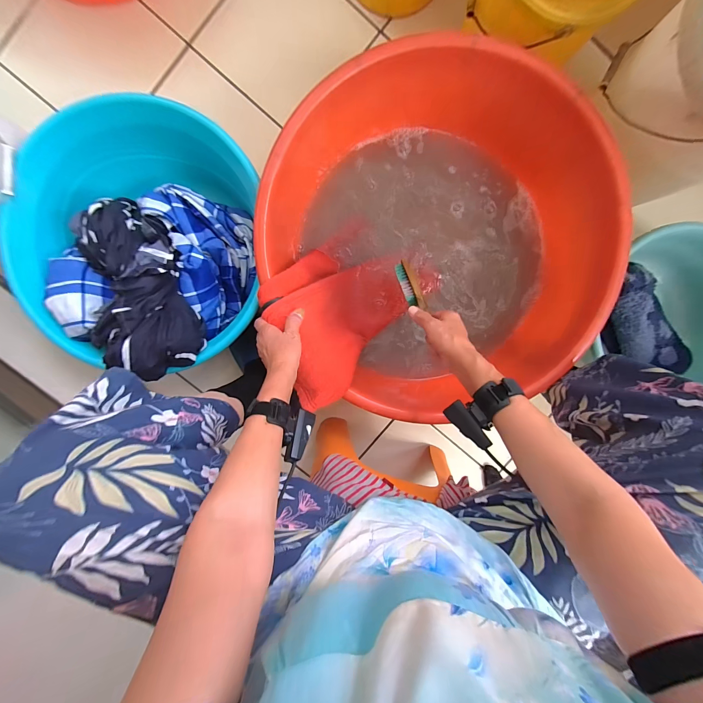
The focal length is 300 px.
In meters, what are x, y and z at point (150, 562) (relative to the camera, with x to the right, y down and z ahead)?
(-0.184, 0.194, 0.274)

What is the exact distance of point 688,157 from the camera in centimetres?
59.3

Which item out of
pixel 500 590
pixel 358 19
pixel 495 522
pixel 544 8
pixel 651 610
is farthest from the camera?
pixel 358 19

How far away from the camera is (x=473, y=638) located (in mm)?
197

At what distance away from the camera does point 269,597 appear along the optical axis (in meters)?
0.317

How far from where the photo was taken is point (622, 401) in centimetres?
41.0

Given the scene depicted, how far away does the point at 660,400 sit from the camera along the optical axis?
37.1 cm

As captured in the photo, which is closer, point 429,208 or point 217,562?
point 217,562

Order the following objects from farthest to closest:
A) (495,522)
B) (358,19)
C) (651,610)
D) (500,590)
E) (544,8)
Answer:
1. (358,19)
2. (544,8)
3. (495,522)
4. (500,590)
5. (651,610)

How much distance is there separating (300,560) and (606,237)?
2.300ft

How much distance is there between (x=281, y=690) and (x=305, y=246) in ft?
2.183

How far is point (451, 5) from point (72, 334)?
104.0cm

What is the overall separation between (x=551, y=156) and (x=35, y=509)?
0.880m

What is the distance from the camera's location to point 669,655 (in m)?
0.183

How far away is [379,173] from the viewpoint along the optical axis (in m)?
0.650

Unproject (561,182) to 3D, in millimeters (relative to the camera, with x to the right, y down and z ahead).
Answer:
(414, -332, 589)

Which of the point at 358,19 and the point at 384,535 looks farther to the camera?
the point at 358,19

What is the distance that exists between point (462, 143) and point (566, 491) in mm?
699

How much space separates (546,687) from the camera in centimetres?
17.1

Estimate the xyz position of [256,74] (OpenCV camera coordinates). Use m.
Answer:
(-0.217, -0.634, 0.685)

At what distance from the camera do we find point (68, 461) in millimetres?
264

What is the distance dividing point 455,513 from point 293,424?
0.254m

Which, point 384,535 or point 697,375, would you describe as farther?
point 697,375
